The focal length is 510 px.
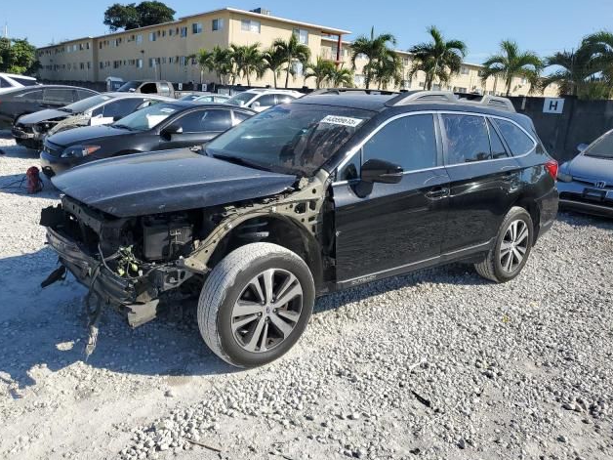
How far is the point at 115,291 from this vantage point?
311cm

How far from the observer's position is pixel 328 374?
3465 mm

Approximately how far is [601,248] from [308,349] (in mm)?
5087

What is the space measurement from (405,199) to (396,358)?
3.97ft

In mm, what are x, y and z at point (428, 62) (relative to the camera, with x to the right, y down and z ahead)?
(6904, -9538, 28991)

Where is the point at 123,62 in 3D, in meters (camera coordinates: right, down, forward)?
(-21.10, -19.35, 58.89)

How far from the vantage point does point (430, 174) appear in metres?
4.22

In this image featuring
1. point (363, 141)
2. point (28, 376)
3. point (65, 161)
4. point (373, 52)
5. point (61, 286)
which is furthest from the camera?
point (373, 52)

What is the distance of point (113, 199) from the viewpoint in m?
3.09

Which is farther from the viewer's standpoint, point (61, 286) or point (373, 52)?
point (373, 52)

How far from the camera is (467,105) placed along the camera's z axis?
15.7 ft

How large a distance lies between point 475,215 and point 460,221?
9.1 inches

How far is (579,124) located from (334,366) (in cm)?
1421

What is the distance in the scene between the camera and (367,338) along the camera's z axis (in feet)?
13.1

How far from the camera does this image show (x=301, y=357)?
366cm

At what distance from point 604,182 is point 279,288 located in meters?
6.66

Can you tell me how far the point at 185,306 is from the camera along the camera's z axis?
151 inches

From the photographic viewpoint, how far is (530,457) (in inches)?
110

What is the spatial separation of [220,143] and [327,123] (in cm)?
109

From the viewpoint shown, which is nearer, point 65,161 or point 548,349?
point 548,349

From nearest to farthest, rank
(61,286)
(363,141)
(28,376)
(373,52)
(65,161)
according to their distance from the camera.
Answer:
(28,376) → (363,141) → (61,286) → (65,161) → (373,52)

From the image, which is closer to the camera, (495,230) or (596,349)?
(596,349)

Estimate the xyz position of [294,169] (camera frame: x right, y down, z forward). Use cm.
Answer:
(-9, -45, 379)
